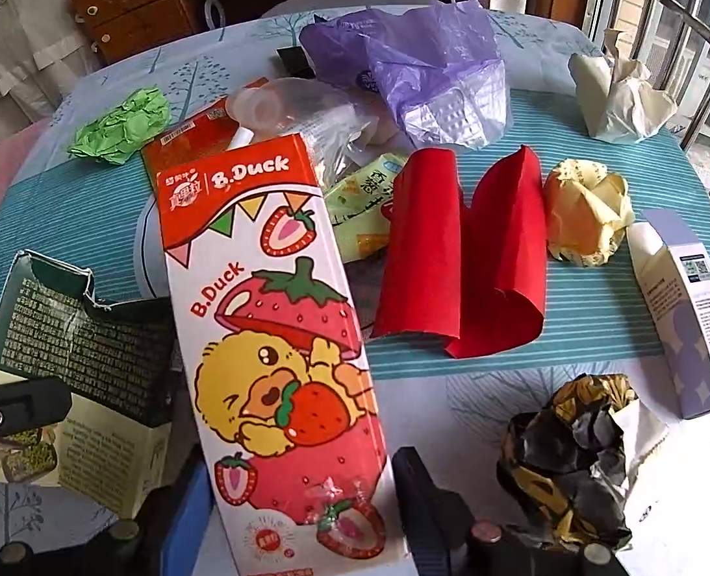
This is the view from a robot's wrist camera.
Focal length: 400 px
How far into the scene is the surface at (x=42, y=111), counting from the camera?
It's 101.1 centimeters away.
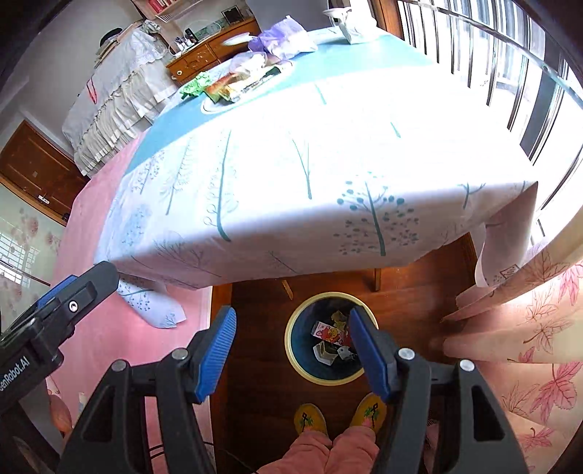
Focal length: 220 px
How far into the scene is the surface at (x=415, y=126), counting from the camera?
It's 16.5 centimeters away.
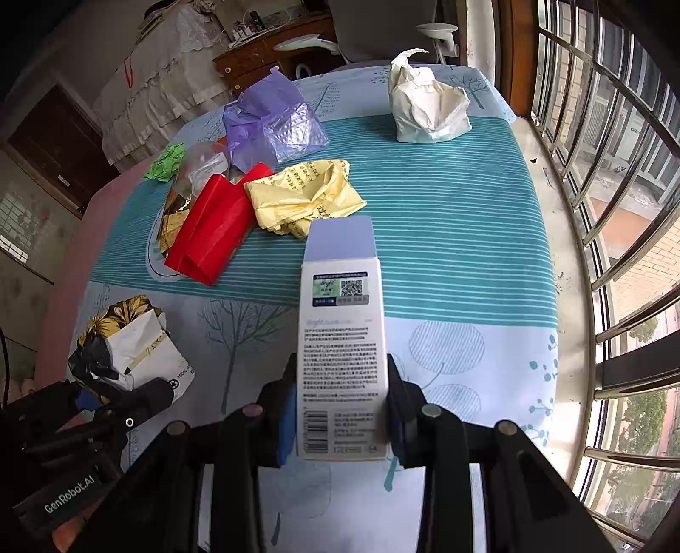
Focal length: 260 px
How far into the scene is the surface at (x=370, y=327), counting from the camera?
It's 10.1 centimeters away.
